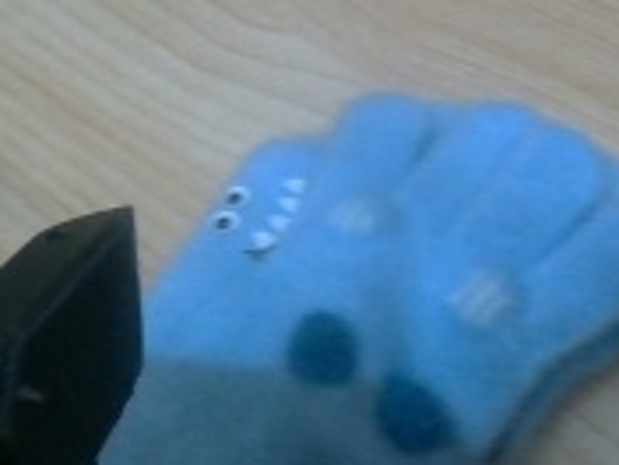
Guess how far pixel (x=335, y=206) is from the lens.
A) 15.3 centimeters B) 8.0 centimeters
A

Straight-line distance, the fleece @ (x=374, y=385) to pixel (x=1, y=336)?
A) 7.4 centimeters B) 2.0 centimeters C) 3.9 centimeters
A

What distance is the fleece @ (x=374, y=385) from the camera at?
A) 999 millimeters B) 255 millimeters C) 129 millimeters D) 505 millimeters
C

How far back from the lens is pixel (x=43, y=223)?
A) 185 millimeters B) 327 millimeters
A

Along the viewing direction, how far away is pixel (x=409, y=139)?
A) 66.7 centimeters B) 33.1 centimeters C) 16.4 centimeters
C

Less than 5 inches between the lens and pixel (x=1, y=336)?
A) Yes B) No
A

